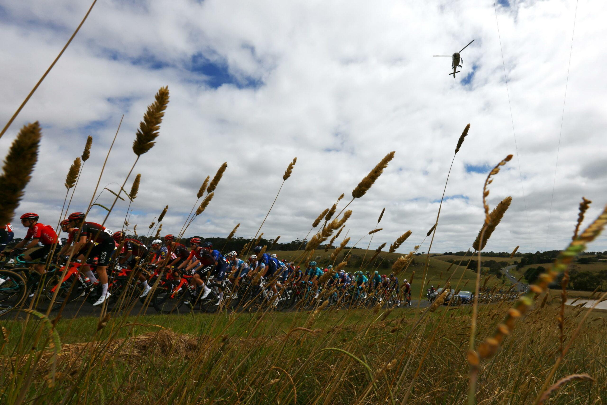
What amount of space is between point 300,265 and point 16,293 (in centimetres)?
687

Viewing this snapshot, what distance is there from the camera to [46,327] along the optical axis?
2.89 ft

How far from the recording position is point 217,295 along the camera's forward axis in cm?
283

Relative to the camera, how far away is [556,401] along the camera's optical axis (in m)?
2.37

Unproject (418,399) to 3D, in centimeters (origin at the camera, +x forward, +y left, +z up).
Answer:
(171, -58, -100)

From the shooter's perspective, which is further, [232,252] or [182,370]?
[232,252]

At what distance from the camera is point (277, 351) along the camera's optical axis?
2227 millimetres

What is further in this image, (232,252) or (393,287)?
(232,252)

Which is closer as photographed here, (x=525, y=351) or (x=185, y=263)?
(x=525, y=351)

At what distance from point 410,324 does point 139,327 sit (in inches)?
98.7

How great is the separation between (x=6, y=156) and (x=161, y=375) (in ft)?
5.16

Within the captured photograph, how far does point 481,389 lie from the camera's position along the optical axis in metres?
2.09

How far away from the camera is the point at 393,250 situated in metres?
2.16

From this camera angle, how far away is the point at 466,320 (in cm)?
349

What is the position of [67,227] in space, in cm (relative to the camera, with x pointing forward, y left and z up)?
(206, 144, -15)

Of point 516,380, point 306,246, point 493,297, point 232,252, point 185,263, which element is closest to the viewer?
point 306,246

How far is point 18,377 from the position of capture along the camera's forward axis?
4.79 feet

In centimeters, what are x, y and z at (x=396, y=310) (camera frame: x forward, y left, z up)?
(491, -136, -158)

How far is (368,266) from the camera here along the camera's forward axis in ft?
8.97

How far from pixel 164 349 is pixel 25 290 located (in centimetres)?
201

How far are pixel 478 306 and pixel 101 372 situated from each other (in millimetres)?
3807

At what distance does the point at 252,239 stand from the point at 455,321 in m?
2.29

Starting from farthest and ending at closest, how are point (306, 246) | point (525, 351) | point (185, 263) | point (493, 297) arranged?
point (185, 263) > point (493, 297) > point (525, 351) > point (306, 246)
